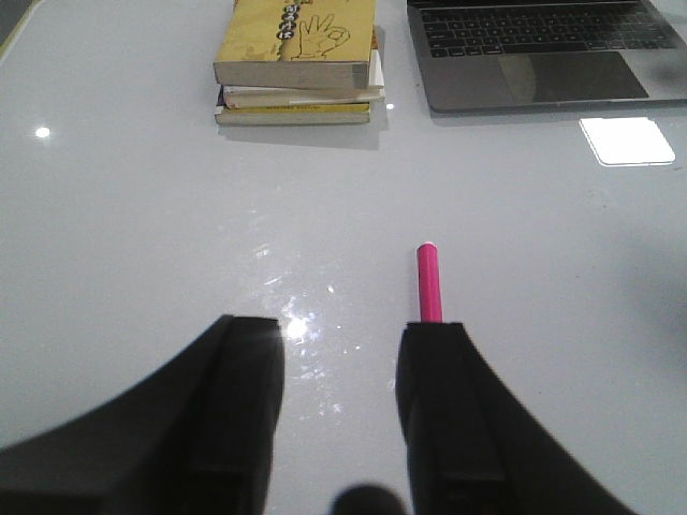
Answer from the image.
Q1. Please tell me the depth of the spot at pixel (x=252, y=341) as seen from the camera.
(1) 10.6 centimetres (2) 7.6 centimetres
A1. (1)

Q2. The spot at pixel (x=37, y=422) — depth?
(1) 72.8 centimetres (2) 33.9 centimetres
A2. (2)

Q3. Which sits closer to the camera, the spot at pixel (x=237, y=494) or the spot at pixel (x=233, y=18), in this frame?
(1) the spot at pixel (x=233, y=18) (2) the spot at pixel (x=237, y=494)
A3. (2)

Q4. For this image, determine the depth of the spot at pixel (x=649, y=456).
(1) 75.2 centimetres (2) 32.1 centimetres (3) 49.1 centimetres
A4. (2)

Q5. Which is closest to the camera between the spot at pixel (x=294, y=119) and the spot at pixel (x=209, y=427)?
(1) the spot at pixel (x=209, y=427) (2) the spot at pixel (x=294, y=119)
A5. (1)

Q6. Distance from the spot at pixel (x=37, y=422) to the spot at pixel (x=233, y=18)?
(1) 61.7 centimetres (2) 17.0 centimetres (3) 26.1 centimetres (4) 40.1 centimetres
A6. (4)

Q7. Could you work out the distance between the spot at pixel (x=237, y=494) and the spot at pixel (x=252, y=341)?
(1) 3.4 centimetres (2) 1.9 centimetres (3) 10.2 centimetres (4) 5.9 centimetres
A7. (1)

Q8. The spot at pixel (x=649, y=456) from the spot at pixel (x=294, y=119), distance?
(1) 84.4 centimetres (2) 39.5 centimetres (3) 18.5 centimetres (4) 180.2 centimetres
A8. (2)

